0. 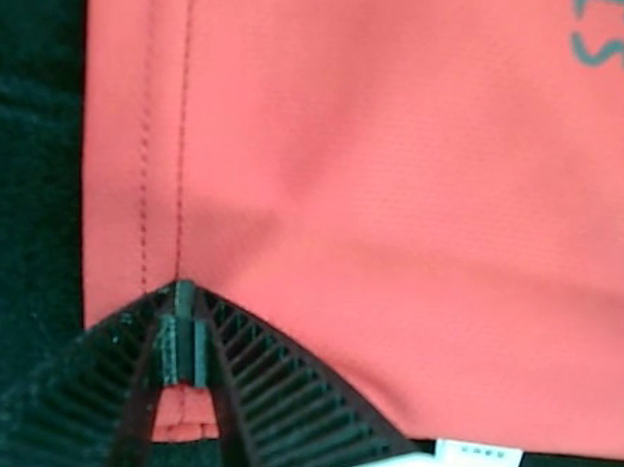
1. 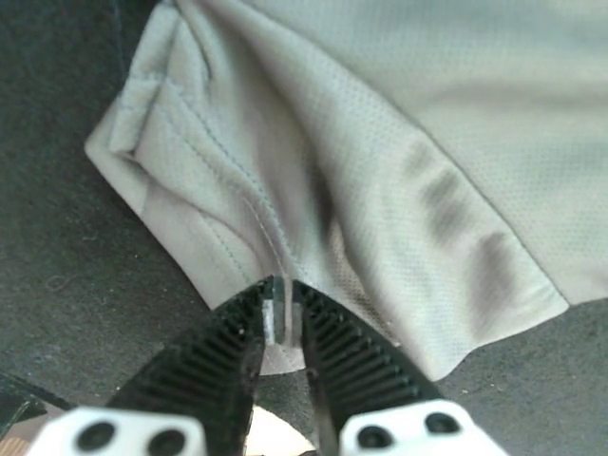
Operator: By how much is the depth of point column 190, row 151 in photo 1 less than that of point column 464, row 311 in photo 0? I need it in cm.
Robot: 3.3 cm
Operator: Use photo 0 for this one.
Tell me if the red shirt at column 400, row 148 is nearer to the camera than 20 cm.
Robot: Yes
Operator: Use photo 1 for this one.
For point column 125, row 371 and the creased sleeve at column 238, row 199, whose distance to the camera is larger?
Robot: Point column 125, row 371
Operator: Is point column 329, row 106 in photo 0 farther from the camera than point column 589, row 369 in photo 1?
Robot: No
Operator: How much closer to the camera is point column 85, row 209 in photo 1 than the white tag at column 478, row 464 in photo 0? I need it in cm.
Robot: 2.7 cm
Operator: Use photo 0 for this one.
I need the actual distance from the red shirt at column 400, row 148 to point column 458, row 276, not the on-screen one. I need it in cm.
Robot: 3.4 cm
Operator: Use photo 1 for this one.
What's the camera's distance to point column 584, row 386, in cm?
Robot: 16.8 cm
